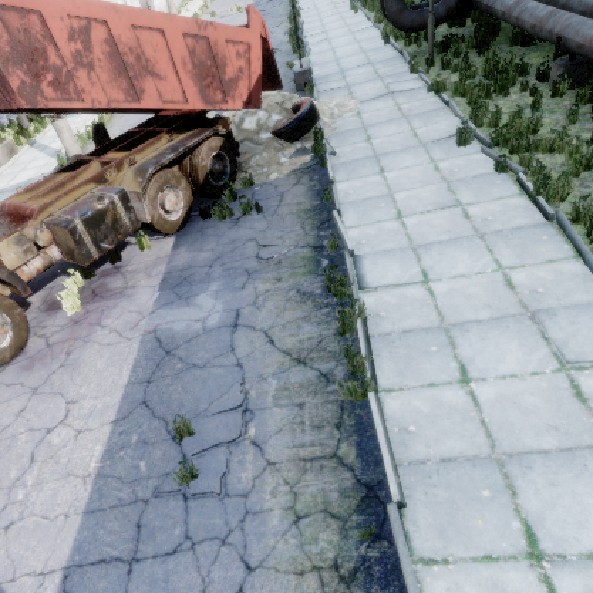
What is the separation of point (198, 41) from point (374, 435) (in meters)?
8.06

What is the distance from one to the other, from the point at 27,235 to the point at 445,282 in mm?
6943

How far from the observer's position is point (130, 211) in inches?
332

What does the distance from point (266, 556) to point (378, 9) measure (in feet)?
84.5

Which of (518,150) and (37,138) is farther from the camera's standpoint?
(37,138)

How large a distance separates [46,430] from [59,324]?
2.62 m

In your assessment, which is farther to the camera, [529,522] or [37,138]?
[37,138]

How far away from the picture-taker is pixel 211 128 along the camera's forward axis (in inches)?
398

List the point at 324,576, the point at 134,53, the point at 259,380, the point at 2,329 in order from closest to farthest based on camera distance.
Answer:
the point at 324,576 < the point at 259,380 < the point at 2,329 < the point at 134,53

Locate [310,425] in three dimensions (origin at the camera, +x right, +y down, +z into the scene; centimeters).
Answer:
(15, 153, 518)

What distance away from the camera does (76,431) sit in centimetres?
567

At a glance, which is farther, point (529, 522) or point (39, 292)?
point (39, 292)

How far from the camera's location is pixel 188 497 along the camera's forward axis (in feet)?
15.2

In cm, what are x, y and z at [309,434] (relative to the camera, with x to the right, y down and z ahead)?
(13, 160, 509)

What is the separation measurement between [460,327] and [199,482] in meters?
3.79

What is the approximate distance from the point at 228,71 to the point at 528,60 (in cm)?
870

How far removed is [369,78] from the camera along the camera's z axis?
52.6 feet

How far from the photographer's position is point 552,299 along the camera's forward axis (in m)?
6.26

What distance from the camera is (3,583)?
4074 mm

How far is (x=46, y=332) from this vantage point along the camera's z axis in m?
7.75

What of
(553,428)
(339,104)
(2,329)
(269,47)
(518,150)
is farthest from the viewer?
(339,104)

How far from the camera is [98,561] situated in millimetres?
4157

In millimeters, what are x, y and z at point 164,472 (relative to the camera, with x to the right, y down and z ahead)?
(-1545, 2063, 4930)
